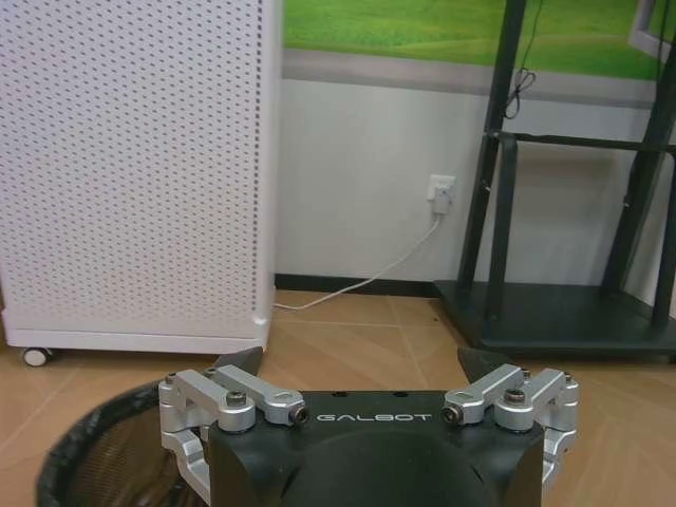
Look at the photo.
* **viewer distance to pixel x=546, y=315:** 1.22 m.
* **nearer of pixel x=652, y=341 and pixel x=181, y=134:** Pixel x=181, y=134.
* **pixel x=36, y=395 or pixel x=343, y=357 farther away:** Pixel x=343, y=357.
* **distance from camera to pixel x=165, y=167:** 0.80 m.
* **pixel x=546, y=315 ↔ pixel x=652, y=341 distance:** 0.26 m.
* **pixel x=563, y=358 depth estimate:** 1.15 m.
